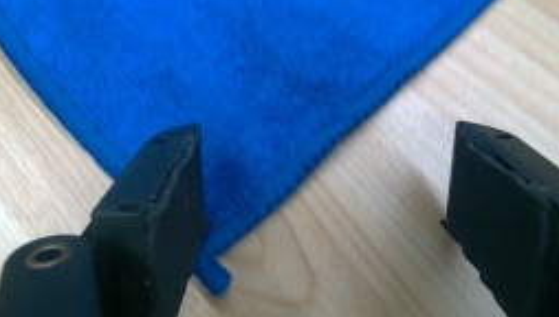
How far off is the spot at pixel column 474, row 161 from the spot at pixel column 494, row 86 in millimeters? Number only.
49

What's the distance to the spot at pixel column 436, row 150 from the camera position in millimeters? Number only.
118

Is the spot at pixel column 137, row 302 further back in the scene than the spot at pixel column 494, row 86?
Nope.

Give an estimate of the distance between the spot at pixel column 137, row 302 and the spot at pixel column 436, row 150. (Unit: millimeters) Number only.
80

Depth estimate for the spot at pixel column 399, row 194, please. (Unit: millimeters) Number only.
115

